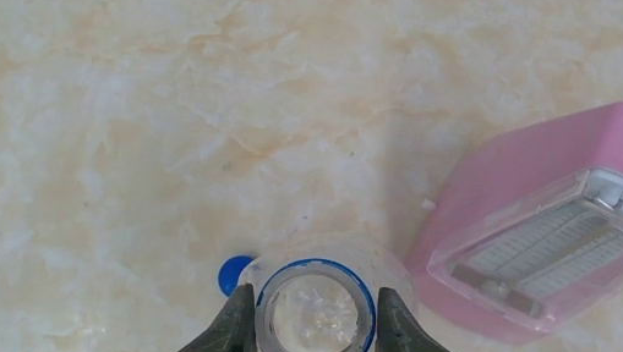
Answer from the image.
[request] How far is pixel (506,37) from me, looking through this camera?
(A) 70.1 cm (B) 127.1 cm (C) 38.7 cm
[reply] (C)
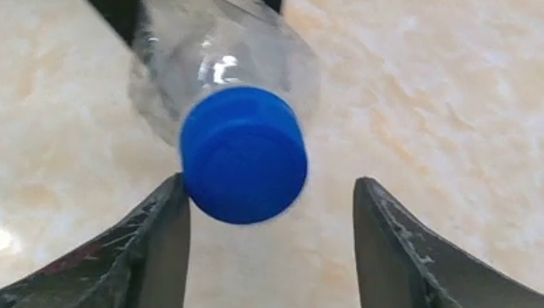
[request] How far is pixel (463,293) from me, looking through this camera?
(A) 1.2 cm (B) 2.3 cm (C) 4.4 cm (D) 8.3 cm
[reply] (D)
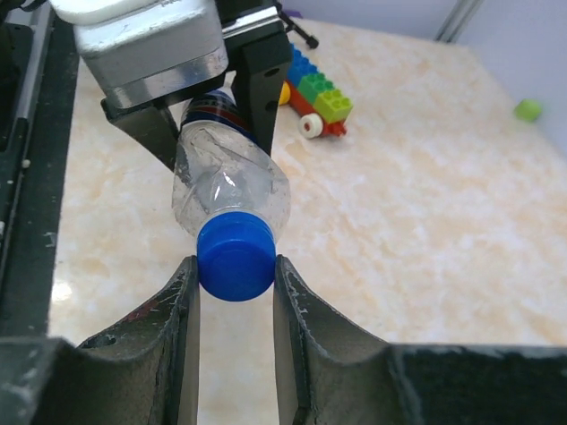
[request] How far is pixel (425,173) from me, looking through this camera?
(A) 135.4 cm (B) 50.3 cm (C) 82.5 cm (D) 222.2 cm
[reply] (B)
